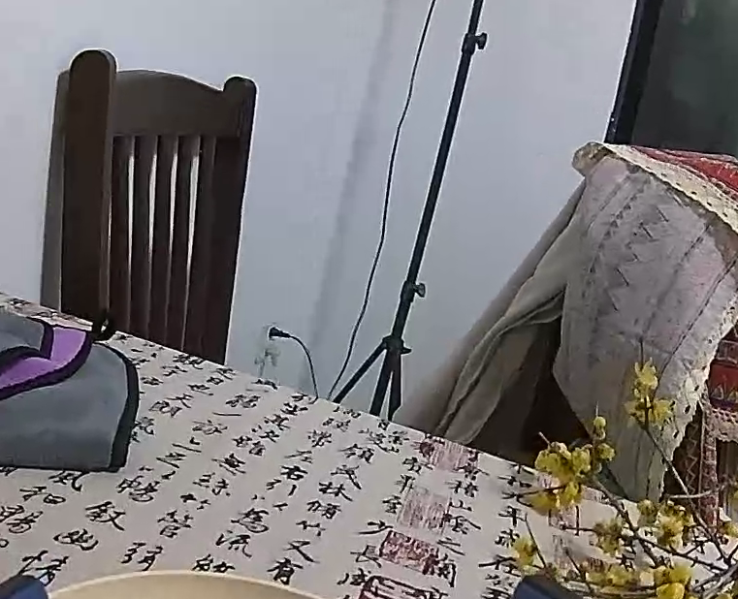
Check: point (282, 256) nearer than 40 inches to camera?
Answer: no
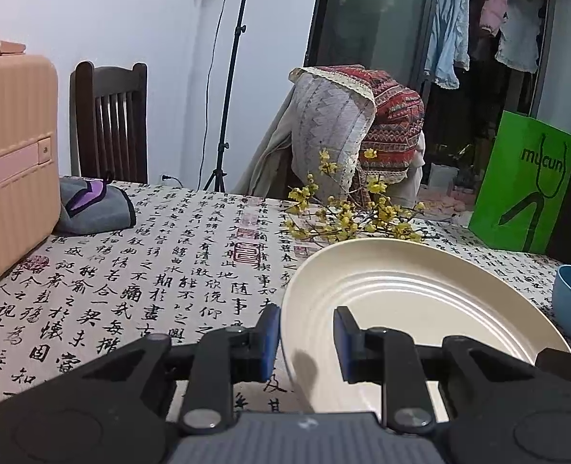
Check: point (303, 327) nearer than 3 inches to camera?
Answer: no
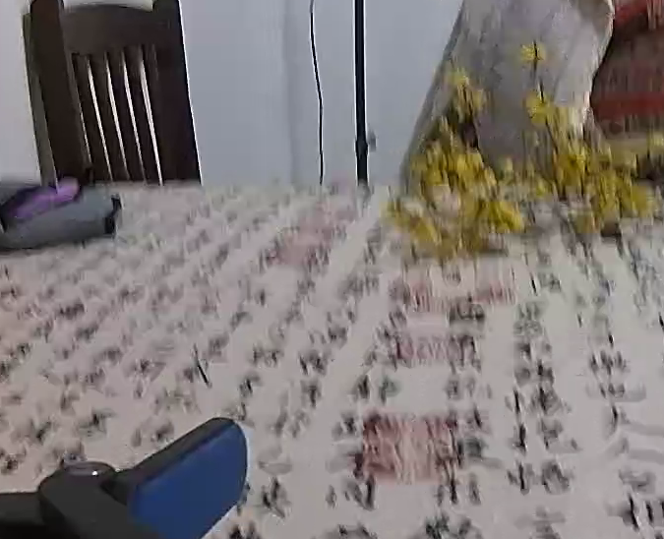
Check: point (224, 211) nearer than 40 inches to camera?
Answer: yes
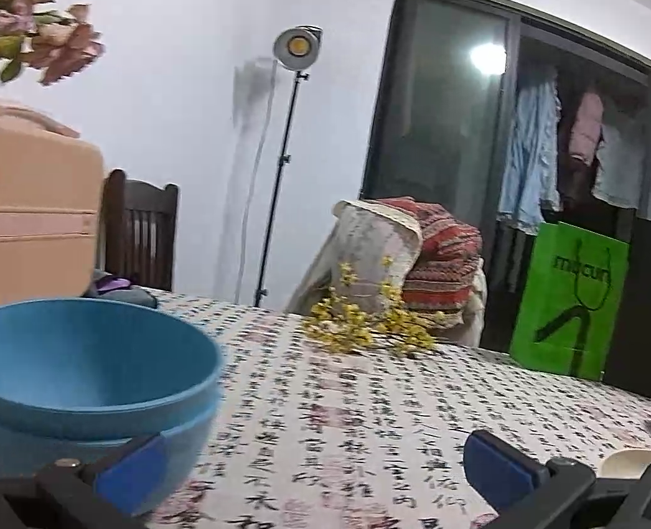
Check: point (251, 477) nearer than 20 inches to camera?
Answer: yes
